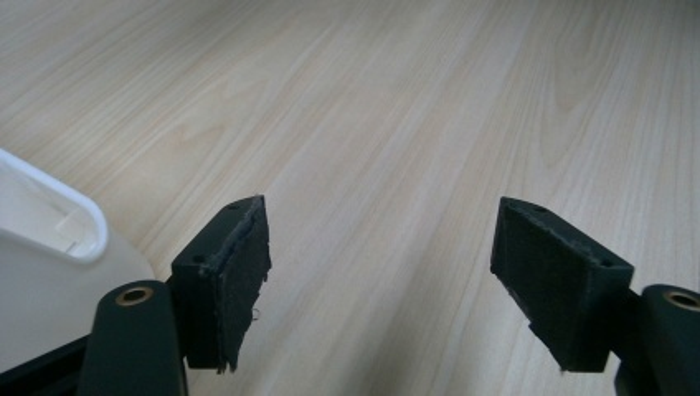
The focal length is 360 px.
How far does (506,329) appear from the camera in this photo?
0.144 metres

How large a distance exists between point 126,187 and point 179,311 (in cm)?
14.6

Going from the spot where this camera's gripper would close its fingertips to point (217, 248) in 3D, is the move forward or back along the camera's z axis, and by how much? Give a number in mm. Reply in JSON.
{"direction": "back", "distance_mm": 40}

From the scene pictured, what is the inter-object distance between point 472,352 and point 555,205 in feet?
0.270

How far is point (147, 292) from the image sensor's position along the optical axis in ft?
0.224

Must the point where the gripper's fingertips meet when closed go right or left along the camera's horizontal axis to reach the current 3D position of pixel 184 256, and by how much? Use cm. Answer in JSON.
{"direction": "left", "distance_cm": 4.3}

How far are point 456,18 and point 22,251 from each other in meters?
0.261

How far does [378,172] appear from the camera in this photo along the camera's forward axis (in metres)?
0.185

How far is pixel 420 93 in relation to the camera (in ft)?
0.695

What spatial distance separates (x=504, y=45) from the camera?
0.231 m

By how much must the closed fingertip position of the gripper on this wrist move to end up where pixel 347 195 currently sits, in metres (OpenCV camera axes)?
(-0.011, -0.009, 0.065)

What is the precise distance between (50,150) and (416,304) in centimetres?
21.5

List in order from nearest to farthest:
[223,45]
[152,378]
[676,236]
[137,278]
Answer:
1. [152,378]
2. [137,278]
3. [676,236]
4. [223,45]

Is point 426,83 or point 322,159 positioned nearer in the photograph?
point 322,159

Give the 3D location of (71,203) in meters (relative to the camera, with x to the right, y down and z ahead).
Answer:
(-0.094, 0.002, 0.120)

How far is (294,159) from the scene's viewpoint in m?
0.191

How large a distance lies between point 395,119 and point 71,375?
0.175 metres

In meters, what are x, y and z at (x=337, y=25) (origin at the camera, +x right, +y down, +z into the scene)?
(-0.009, -0.120, 0.248)

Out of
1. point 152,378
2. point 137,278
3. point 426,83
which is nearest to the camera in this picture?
point 152,378

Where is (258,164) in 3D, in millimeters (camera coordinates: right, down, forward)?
(-49, -18, 190)

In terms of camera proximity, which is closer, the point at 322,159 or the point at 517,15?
the point at 322,159

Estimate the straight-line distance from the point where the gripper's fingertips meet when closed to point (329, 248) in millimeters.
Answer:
57

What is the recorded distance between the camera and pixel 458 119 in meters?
0.200

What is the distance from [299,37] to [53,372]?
0.229 meters

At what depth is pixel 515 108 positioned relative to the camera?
204 millimetres

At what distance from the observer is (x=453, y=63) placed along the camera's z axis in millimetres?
224
